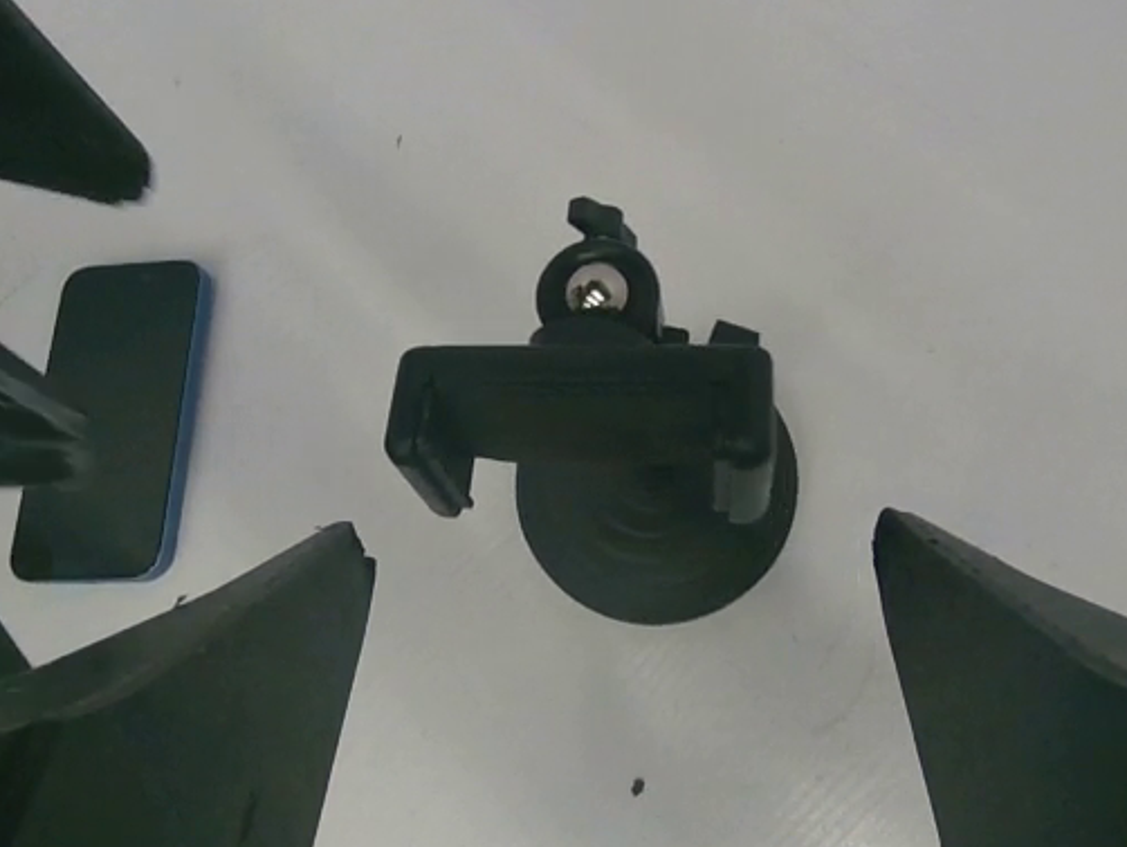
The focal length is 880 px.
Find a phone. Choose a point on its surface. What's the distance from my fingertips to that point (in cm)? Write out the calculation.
Where the fingertips would meet: at (621, 538), depth ~ 14.9 cm
Phone: at (124, 360), depth ~ 38.9 cm
Forward = object depth - fingertip depth = 38.9 - 14.9 = 24.0 cm
Right of the fingertips ~ -22.4 cm
Down from the fingertips ~ -5.1 cm
Total distance = sqrt(forward**2 + right**2 + down**2) = sqrt(24.0**2 + (-22.4)**2 + (-5.1)**2) = 33.2 cm
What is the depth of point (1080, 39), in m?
0.401
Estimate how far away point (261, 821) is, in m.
0.106
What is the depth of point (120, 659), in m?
0.090
